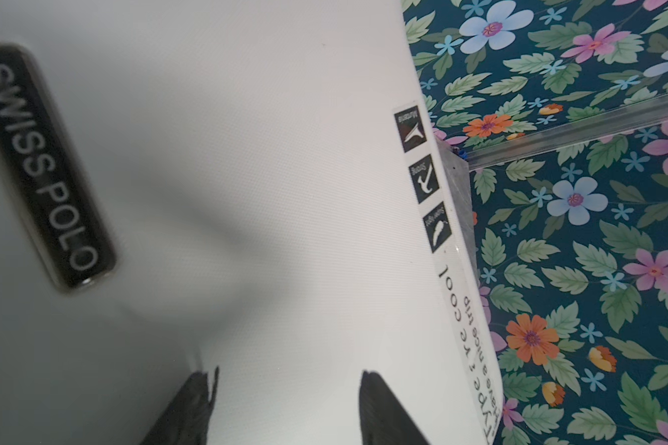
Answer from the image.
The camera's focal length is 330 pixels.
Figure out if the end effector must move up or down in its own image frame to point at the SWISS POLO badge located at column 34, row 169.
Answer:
up
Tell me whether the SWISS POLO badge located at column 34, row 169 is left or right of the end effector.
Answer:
left
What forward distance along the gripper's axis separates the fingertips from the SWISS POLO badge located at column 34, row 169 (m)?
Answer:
0.011
